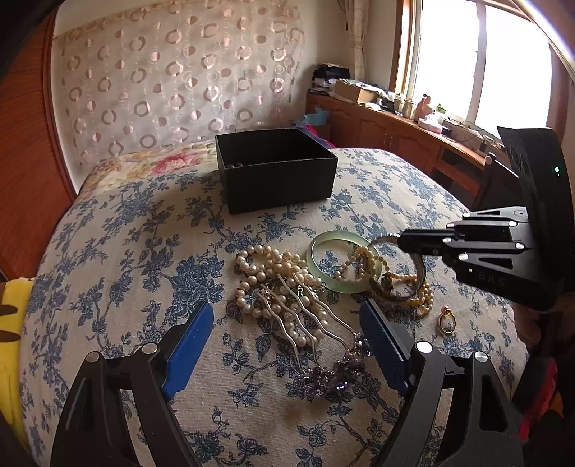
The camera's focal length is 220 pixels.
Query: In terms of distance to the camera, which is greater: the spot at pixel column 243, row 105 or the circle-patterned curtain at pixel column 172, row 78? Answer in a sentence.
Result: Of the spot at pixel column 243, row 105 and the circle-patterned curtain at pixel column 172, row 78, the more remote from the camera is the spot at pixel column 243, row 105.
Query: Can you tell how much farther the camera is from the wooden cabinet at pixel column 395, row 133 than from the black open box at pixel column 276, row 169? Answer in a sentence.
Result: The depth gap between the black open box at pixel column 276, row 169 and the farther wooden cabinet at pixel column 395, row 133 is 101.6 cm.
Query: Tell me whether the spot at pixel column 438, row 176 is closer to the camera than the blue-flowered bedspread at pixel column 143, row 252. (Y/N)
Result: N.
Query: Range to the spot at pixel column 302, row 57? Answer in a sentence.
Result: Looking through the camera, the spot at pixel column 302, row 57 is about 158.9 cm away.
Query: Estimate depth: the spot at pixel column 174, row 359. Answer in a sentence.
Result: In camera coordinates, the spot at pixel column 174, row 359 has a depth of 6.5 cm.
